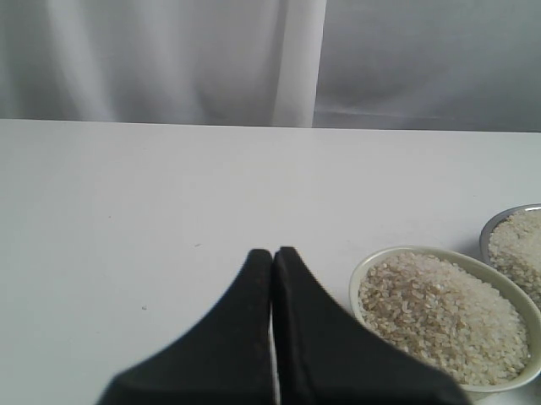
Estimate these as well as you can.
Prompt: What's the distance from my viewpoint to pixel (232, 110)? Tell me briefly.
Response: Estimated at 709 mm.

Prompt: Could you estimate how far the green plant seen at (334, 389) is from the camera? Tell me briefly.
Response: There isn't a green plant in this view.

